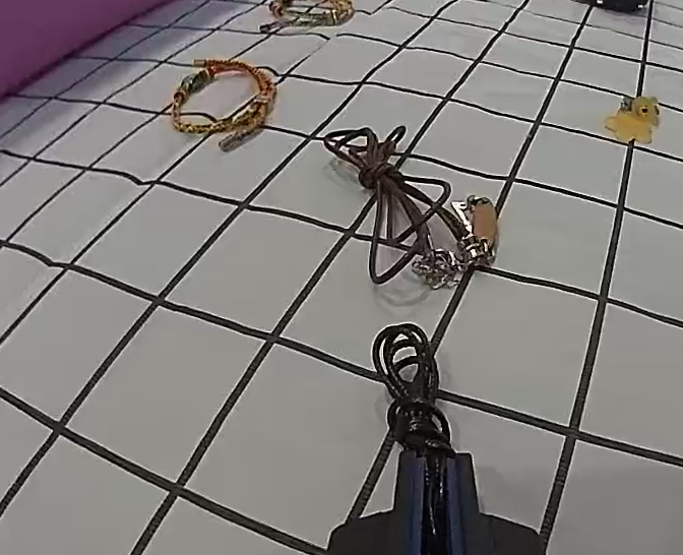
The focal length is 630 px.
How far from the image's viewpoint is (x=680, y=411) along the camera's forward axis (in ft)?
0.443

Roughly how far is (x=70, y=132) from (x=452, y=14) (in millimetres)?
217

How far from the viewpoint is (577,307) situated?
0.163 metres

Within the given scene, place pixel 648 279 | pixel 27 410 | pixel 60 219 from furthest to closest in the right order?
pixel 60 219 > pixel 648 279 > pixel 27 410

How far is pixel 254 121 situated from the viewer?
24.3 cm

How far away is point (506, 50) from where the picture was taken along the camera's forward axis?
293mm

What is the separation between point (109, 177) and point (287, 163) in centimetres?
7.0

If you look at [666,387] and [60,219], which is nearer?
[666,387]

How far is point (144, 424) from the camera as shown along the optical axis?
0.145m

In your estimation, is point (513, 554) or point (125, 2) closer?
point (513, 554)

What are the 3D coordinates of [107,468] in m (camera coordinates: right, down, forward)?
(-0.057, 0.044, 0.136)

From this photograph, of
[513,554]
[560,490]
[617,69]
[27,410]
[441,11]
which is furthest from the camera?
[441,11]

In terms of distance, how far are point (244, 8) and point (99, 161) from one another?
0.177m

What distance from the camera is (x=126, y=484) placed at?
13.2 centimetres

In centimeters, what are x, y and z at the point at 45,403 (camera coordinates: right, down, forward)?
(-8.0, 3.2, 15.1)

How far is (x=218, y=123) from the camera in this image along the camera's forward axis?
244mm

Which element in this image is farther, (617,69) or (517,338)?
(617,69)

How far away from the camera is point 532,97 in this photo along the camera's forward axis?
255 mm

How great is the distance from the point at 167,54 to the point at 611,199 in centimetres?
23.9

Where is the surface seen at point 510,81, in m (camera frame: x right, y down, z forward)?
(0.074, -0.090, 0.266)

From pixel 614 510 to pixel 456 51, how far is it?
0.787ft

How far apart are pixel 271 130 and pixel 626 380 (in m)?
0.163

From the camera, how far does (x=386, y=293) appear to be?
172 mm
